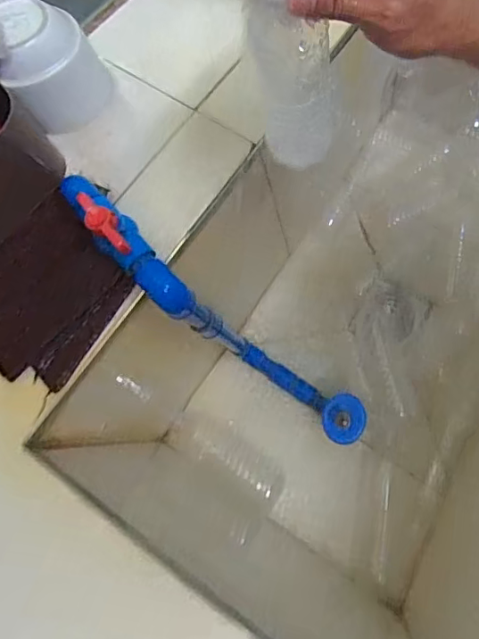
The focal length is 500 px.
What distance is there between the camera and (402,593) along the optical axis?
0.708 metres

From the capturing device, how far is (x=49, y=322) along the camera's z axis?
0.487 metres

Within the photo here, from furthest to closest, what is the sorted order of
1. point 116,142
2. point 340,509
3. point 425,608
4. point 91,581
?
point 340,509 > point 425,608 > point 116,142 > point 91,581

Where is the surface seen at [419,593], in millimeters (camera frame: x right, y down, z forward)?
(207, 280, 632)

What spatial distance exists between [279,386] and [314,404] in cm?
5.8

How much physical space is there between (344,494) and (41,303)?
48.8 centimetres

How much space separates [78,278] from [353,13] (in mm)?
335

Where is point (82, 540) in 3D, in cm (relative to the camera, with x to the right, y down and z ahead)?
(-10.5, 14.7, 47.2)

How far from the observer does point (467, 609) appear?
1.960 ft

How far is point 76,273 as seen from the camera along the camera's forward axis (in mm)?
489

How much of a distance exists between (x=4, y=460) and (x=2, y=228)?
0.645 feet

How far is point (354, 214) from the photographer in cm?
85.5

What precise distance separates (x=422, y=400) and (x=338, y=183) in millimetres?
375

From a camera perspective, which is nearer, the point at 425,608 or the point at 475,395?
the point at 425,608

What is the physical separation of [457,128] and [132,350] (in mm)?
622

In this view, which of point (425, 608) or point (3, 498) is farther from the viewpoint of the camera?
point (425, 608)

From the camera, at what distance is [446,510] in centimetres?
66.5

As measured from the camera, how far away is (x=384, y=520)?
0.753 metres

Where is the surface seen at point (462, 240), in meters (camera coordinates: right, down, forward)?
(0.364, -0.124, 0.765)

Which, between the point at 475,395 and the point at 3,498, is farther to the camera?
the point at 475,395

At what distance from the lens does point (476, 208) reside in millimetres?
770

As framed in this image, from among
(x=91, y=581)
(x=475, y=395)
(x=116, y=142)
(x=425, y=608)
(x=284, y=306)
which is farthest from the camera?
(x=284, y=306)

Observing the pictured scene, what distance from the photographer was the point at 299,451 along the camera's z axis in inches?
31.14
